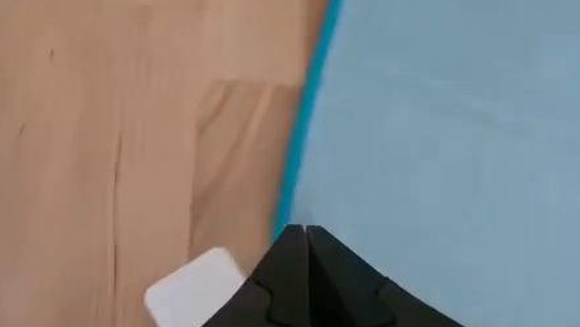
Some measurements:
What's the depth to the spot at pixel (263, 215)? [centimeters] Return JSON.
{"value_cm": 16.7}

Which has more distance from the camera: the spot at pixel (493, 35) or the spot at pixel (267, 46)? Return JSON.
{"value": "spot at pixel (493, 35)"}

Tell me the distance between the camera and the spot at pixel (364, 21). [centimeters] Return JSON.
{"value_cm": 20.6}

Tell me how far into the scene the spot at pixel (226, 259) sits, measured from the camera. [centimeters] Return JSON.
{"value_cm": 15.9}

